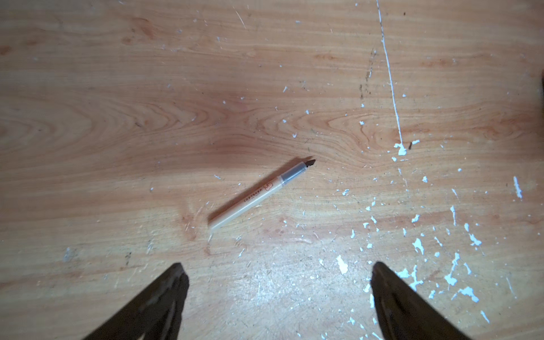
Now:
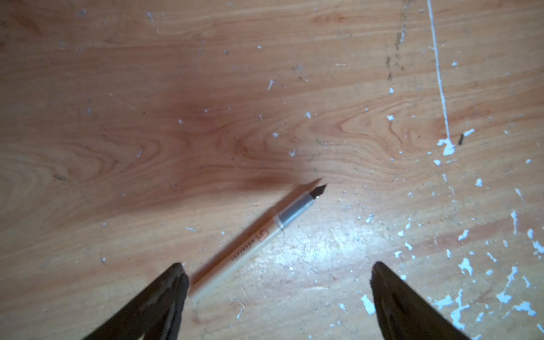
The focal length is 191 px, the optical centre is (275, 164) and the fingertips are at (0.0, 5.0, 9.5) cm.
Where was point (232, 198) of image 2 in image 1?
[250, 159]
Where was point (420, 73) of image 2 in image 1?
[381, 97]
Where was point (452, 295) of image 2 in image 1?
[409, 270]
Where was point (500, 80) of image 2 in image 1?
[435, 110]
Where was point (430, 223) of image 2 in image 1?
[389, 204]
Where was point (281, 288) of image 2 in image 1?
[275, 236]
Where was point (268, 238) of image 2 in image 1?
[272, 190]
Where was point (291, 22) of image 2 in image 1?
[301, 55]
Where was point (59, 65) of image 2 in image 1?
[158, 57]
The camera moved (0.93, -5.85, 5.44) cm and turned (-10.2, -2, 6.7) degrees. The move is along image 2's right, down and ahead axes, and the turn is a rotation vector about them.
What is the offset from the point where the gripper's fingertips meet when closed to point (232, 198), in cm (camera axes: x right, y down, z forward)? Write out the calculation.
Same point in image 1: (250, 159)
Lens distortion: small
Without the rotation = (250, 159) rotated by (10.2, 2, -6.7) degrees = (254, 127)
Shift in y = 127 - 198 = -71 px
Pixels from centre = 127 - 164 = -37 px
Depth = (focal length * move down - pixels from centre * move ahead) / shift = (191 * (-5.85) - (-37) * 5.44) / (-71) = (-1117.35 - (-201.28)) / (-71) = -916.07 / (-71) = 12.9 cm
Right of the camera = (x - centre x) * depth / focal length = (232 - 275) * 12.9 / 191 = -2.9 cm
Down from the camera = (y - centre y) * depth / focal length = (198 - 164) * 12.9 / 191 = 2.3 cm
From the fingertips = (right, down, depth) - fingertips = (-2.9, 2.3, 12.9) - (0.0, 5.0, 9.5) = (-2.9, -2.7, 3.4) cm
Between the fingers? no
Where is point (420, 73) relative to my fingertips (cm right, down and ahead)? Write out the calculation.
Same point in image 1: (381, 97)
Lens distortion: small
Without the rotation = (381, 97) rotated by (10.2, 2, -6.7) degrees = (389, 40)
Shift in y = 40 - 73 = -33 px
Pixels from centre = 40 - 164 = -124 px
Depth = (focal length * move down - pixels from centre * move ahead) / shift = (191 * (-5.85) - (-124) * 5.44) / (-33) = (-1117.35 - (-674.56)) / (-33) = -442.79 / (-33) = 13.4 cm
Right of the camera ≈ 10.2 cm
Down from the camera ≈ -6.1 cm
From the fingertips = (right, down, depth) - fingertips = (10.2, -6.1, 13.4) - (0.0, 5.0, 9.5) = (10.2, -11.1, 3.9) cm
Between the fingers? no
